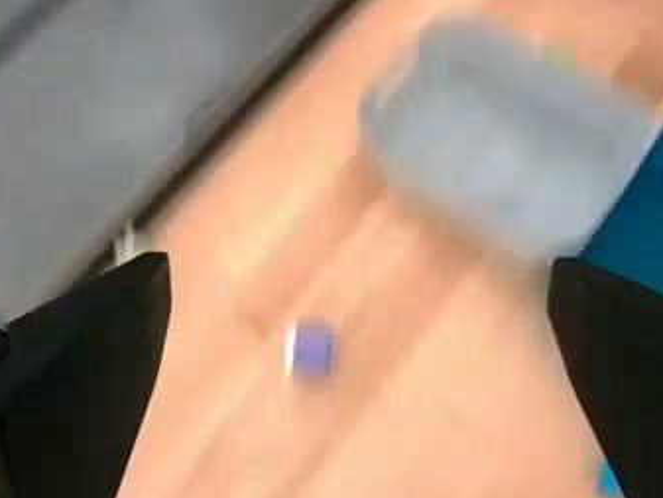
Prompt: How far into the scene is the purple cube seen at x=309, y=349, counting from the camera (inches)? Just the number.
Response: 19.3

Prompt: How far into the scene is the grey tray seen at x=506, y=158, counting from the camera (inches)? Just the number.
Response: 21.5

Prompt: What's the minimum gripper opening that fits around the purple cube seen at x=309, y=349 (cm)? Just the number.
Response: 4.1

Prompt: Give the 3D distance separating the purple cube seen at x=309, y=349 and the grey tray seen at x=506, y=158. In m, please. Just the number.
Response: 0.232

